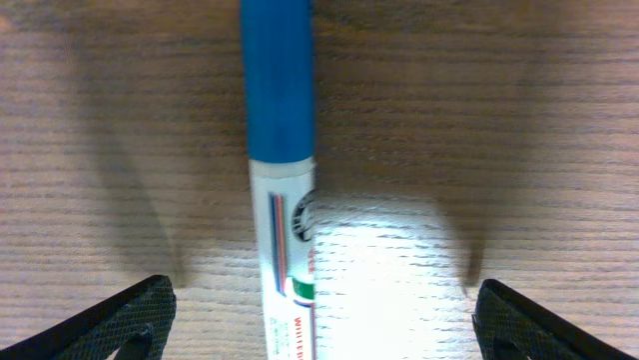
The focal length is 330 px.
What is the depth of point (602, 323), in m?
0.107
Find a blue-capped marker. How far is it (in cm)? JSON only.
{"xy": [276, 19], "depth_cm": 6.3}
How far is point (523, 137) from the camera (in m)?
0.085
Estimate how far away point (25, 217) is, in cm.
9.5
